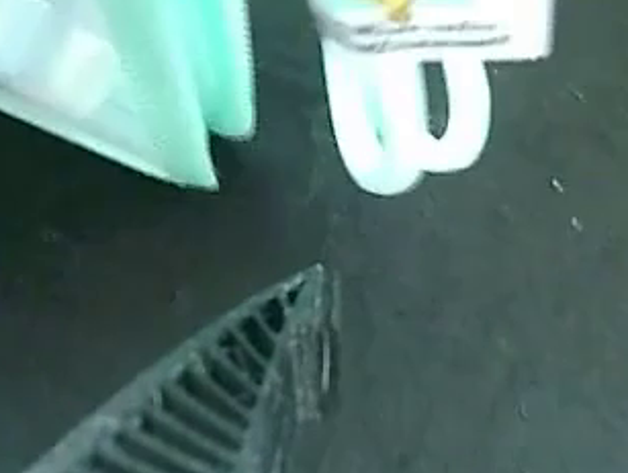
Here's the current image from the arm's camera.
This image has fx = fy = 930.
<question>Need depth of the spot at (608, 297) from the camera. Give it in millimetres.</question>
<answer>About 212 mm</answer>
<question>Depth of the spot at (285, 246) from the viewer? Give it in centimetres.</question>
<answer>About 21.4 cm</answer>
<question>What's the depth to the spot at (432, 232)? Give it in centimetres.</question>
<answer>About 21.5 cm</answer>
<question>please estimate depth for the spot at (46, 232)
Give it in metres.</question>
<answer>About 0.216 m</answer>
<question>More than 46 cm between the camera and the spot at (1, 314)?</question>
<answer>No</answer>
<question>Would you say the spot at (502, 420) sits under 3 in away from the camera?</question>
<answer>No</answer>
